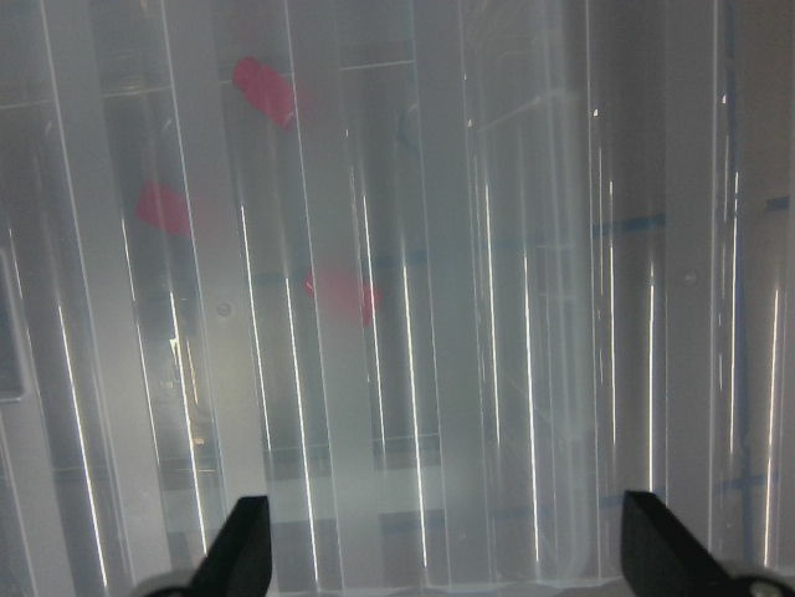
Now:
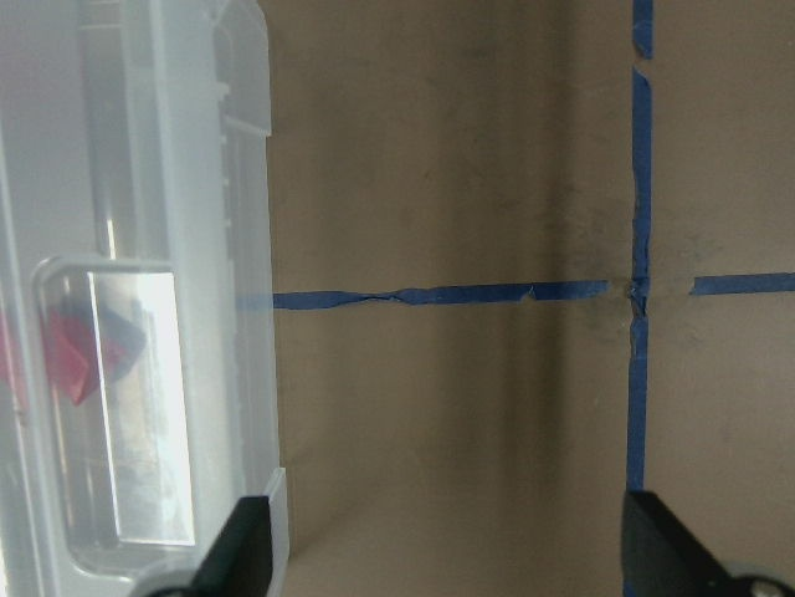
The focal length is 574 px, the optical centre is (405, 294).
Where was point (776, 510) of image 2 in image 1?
out of view
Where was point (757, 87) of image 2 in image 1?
out of view
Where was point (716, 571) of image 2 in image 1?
on the gripper
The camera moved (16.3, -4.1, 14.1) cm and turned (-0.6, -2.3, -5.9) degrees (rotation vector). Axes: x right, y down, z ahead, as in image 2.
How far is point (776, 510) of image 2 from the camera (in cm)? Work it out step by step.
Match in image 1: out of view, so can't triangulate
Estimated depth ≈ 33.1 cm
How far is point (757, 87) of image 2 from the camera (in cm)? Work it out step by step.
Match in image 1: out of view, so can't triangulate
Estimated depth ≈ 29.5 cm
